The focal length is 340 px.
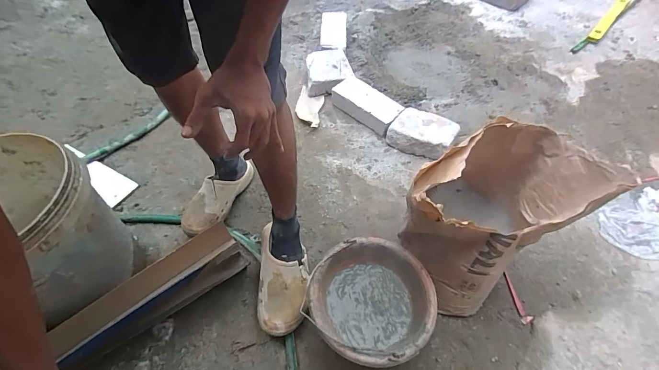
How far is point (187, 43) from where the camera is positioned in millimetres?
662

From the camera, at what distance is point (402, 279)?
721 millimetres

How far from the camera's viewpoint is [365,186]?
1.049 metres

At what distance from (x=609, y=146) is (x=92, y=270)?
59.58 inches

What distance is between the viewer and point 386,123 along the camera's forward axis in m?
1.121

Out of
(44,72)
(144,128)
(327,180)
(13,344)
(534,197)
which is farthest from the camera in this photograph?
(44,72)

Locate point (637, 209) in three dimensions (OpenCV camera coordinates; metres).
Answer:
(0.875, 0.069, 0.972)

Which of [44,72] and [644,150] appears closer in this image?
[644,150]

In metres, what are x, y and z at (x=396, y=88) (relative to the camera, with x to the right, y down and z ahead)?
(0.262, -0.375, 1.330)

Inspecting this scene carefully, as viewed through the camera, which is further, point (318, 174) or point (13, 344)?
point (318, 174)

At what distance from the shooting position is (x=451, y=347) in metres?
0.768

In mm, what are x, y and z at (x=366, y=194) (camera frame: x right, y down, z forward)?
(111, 28, 1033)

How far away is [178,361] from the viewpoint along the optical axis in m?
0.752

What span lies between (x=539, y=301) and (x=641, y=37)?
4.991 feet

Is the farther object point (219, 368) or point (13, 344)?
point (219, 368)

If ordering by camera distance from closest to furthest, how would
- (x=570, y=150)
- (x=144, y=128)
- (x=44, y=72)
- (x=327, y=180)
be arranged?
(x=570, y=150) < (x=327, y=180) < (x=144, y=128) < (x=44, y=72)

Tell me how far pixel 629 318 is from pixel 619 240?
224 mm

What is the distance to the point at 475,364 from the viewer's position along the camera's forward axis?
744 mm

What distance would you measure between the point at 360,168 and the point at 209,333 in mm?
626

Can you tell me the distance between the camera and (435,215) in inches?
24.47

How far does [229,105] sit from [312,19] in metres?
1.321

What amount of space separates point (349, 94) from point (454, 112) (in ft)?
1.322

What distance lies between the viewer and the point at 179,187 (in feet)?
3.389
